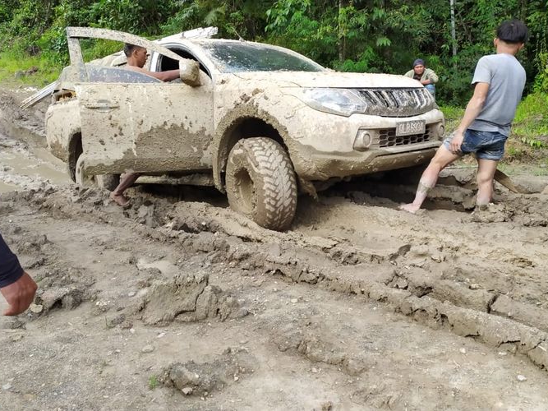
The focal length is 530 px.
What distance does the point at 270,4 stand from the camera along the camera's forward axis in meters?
13.4

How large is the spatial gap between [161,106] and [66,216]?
1749 millimetres

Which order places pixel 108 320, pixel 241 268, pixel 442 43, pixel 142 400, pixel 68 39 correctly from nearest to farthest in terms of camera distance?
pixel 142 400, pixel 108 320, pixel 241 268, pixel 68 39, pixel 442 43

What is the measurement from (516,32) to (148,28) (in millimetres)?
14876

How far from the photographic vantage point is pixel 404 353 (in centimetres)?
284

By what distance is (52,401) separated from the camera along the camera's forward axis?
102 inches

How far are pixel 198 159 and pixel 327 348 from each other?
2.88 meters

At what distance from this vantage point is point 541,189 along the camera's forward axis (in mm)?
5963

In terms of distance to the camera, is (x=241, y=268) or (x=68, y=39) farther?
(x=68, y=39)

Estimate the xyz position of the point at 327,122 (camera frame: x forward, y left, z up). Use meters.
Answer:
(4.32, -0.44, 0.68)

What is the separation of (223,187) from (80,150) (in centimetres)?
226

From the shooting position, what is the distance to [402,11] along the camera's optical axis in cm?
1060

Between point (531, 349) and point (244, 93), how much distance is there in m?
3.16

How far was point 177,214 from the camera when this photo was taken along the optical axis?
5.62m

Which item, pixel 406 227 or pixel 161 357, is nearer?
pixel 161 357

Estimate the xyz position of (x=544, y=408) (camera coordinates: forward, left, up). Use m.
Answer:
(2.37, -1.21, -0.91)

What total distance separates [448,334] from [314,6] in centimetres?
958

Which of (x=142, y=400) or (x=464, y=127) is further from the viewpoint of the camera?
(x=464, y=127)

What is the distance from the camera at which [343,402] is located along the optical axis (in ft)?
8.11

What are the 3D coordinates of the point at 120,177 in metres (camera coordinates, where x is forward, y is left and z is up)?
(6.73, 1.97, 0.35)

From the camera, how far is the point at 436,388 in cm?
253

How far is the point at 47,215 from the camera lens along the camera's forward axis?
236 inches

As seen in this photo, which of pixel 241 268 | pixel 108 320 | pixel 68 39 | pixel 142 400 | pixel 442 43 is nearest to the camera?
pixel 142 400
